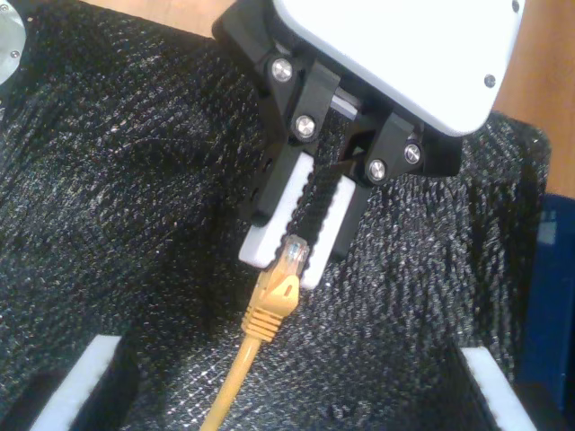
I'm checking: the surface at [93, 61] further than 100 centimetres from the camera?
no
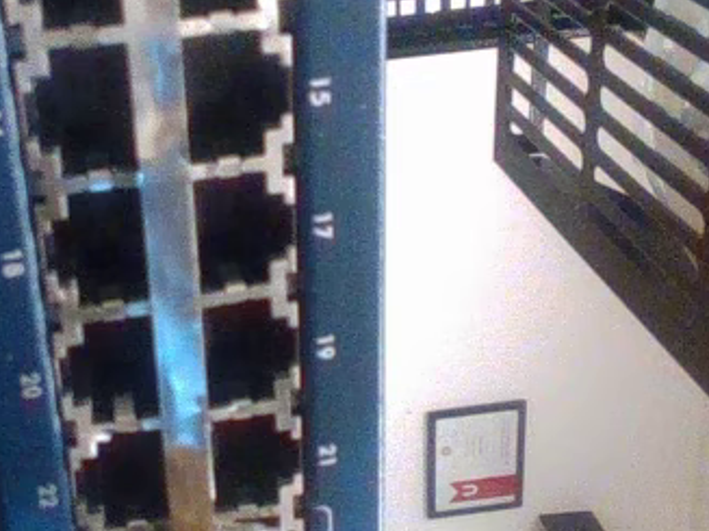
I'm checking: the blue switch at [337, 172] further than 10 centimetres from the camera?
yes
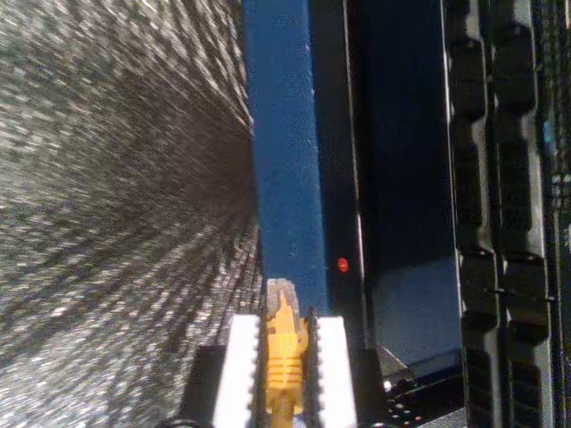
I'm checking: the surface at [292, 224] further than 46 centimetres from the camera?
no
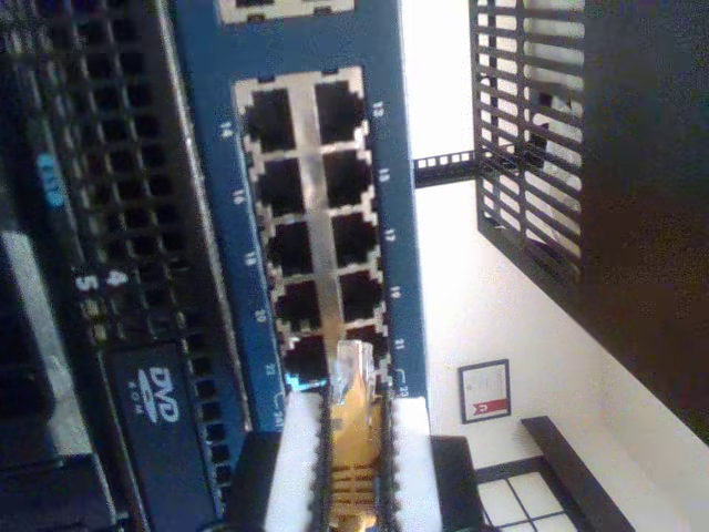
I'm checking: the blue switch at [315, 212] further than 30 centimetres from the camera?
no
